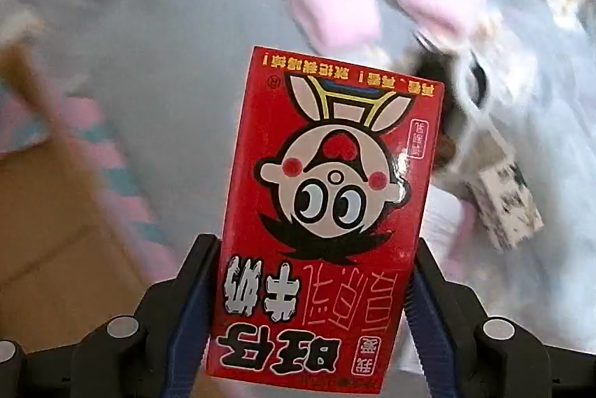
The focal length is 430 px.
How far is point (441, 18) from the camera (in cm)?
36.9
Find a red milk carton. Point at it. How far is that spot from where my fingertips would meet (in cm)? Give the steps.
Where the fingertips would meet: at (309, 275), depth: about 13.1 cm
Red milk carton: at (333, 155), depth: about 9.8 cm
Forward = object depth - fingertip depth = 9.8 - 13.1 = -3.3 cm
Right of the fingertips: about 0.6 cm
Down from the fingertips: about -3.6 cm
Total distance = sqrt(forward^2 + right^2 + down^2) = sqrt((-3.3)^2 + 0.6^2 + (-3.6)^2) = 4.9 cm
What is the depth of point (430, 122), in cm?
10.0
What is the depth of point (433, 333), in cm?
8.3
